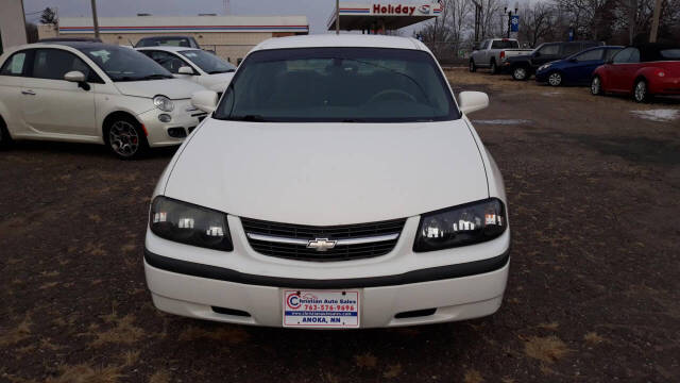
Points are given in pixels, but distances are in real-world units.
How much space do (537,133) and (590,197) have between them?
4.30 meters

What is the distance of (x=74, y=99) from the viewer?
7.28 m

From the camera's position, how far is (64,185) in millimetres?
6121

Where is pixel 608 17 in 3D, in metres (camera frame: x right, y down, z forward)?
(24.13, -15.62, 48.75)

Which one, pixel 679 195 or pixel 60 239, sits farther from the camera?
pixel 679 195

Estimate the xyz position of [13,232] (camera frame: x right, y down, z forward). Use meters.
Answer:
(-2.76, 0.35, 4.58)

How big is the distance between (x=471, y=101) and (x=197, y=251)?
2.33m

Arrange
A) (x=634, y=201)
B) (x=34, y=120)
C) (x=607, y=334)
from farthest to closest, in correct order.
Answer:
(x=34, y=120), (x=634, y=201), (x=607, y=334)

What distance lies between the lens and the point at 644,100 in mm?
13930

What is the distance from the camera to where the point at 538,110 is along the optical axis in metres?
13.1

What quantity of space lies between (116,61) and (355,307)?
6.82 meters

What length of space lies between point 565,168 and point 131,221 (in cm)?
520

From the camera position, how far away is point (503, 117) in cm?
1182

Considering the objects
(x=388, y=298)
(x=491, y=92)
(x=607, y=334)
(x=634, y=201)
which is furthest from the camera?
(x=491, y=92)

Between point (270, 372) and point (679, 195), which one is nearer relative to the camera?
point (270, 372)

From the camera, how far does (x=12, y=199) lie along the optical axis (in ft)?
18.4

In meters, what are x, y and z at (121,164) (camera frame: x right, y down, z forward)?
(-2.88, -0.36, 7.15)

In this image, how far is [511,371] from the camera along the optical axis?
8.54 feet

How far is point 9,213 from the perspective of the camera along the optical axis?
201 inches

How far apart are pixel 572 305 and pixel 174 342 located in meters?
2.31

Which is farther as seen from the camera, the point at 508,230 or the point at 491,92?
the point at 491,92

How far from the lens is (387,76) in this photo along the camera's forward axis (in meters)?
3.71

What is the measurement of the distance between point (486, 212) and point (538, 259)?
5.68 ft
